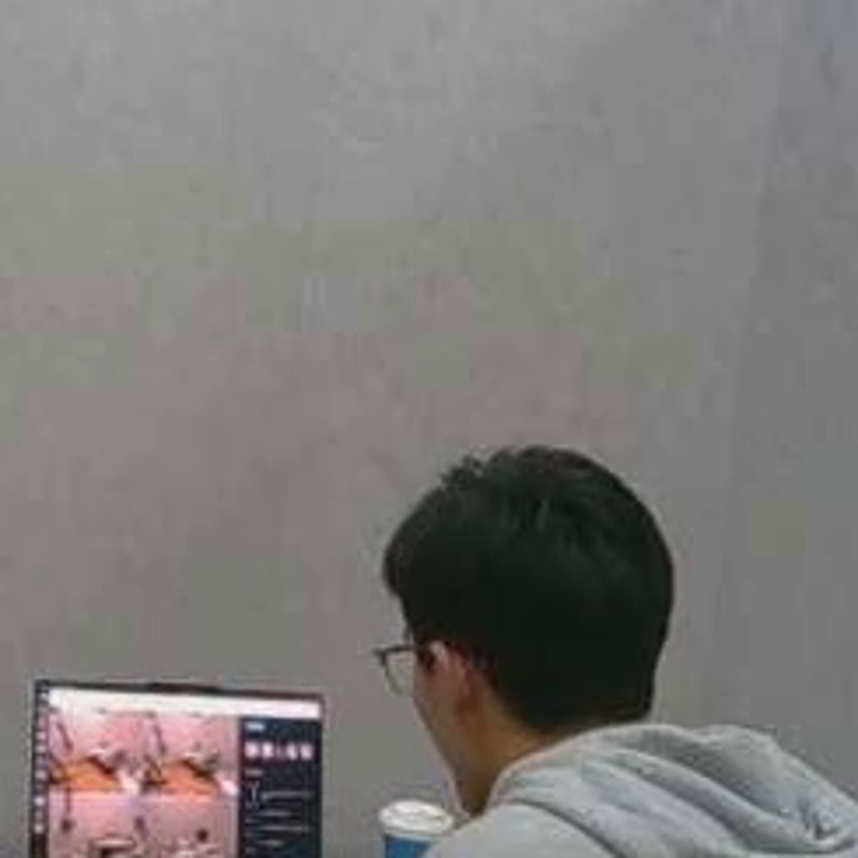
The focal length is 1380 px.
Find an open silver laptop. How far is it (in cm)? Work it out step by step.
Position in the image: (180, 842)
Edge pixels: (29, 838), (320, 838)
Span in the image = 320 - 29 = 291 px
True span ~ 34.1 cm
Depth = focal length * true span / span in the image = 1380 * 34.1 / 291 = 161.7 cm
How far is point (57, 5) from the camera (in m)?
1.648
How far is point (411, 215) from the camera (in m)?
1.759
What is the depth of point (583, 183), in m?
1.796
